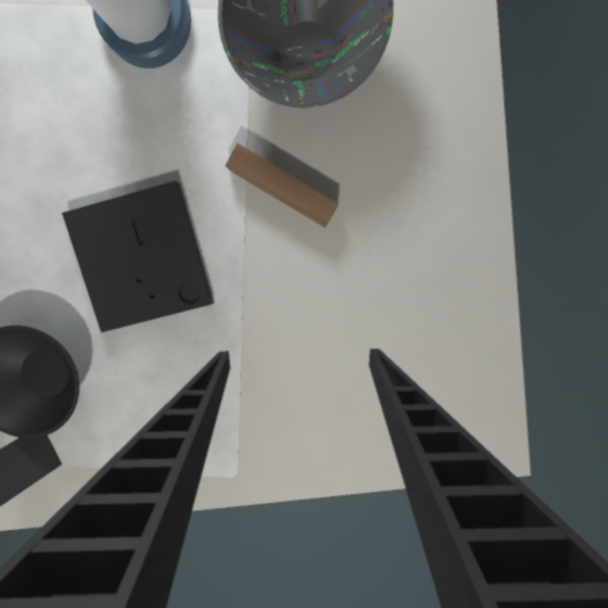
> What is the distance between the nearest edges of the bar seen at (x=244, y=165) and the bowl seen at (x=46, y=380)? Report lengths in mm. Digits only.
248
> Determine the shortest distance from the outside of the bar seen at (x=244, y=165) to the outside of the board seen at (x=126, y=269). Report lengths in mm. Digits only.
55
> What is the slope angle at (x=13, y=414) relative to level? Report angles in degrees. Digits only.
47
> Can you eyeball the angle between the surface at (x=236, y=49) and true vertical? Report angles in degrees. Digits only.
36
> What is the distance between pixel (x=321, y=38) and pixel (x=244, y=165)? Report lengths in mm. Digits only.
145
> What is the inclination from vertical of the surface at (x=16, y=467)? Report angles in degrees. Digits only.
18
